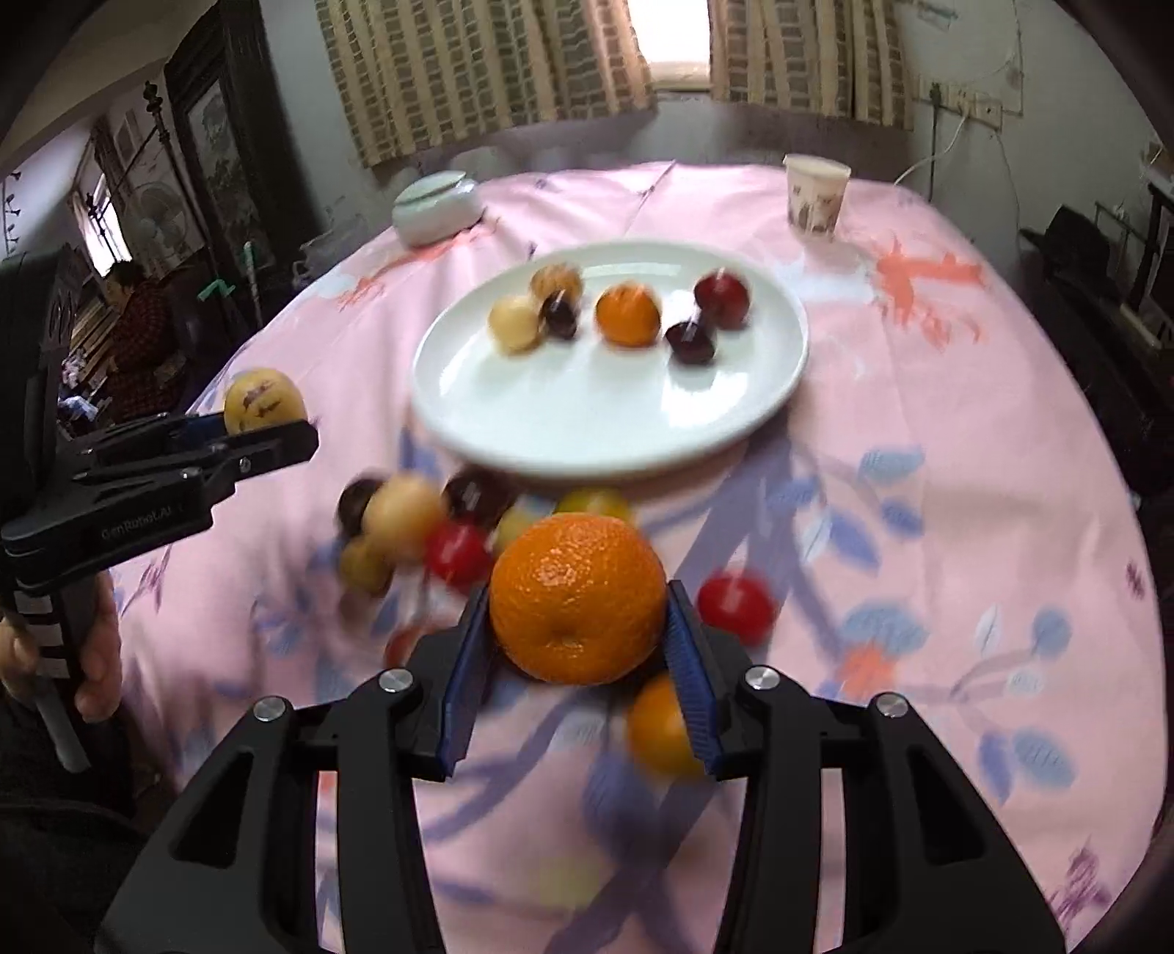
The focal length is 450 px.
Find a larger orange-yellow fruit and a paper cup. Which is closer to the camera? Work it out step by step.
Larger orange-yellow fruit: pixel (577, 591), depth ~ 10.2 cm
Paper cup: pixel (817, 183), depth ~ 32.8 cm
Compare the depths: 10.2 < 32.8
Closer: larger orange-yellow fruit
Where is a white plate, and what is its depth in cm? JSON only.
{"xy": [585, 409], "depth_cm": 26.2}
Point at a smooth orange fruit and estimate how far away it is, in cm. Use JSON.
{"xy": [658, 737], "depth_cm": 12.4}
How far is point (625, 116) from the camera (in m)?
0.877
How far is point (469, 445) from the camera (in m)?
0.216
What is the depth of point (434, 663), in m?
0.085
